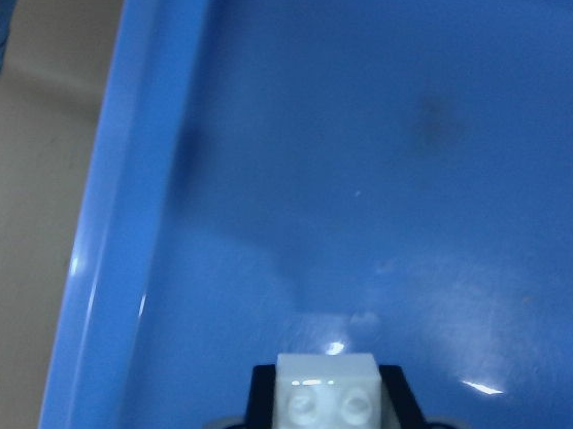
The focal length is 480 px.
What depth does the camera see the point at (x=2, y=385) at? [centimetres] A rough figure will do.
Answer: 24 centimetres
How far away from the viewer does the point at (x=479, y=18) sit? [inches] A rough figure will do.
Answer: 8 inches
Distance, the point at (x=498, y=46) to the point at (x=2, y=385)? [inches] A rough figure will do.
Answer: 11 inches
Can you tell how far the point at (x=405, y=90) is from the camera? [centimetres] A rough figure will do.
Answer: 21 centimetres
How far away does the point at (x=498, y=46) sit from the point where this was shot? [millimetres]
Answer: 205 millimetres
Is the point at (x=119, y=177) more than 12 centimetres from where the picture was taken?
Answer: yes
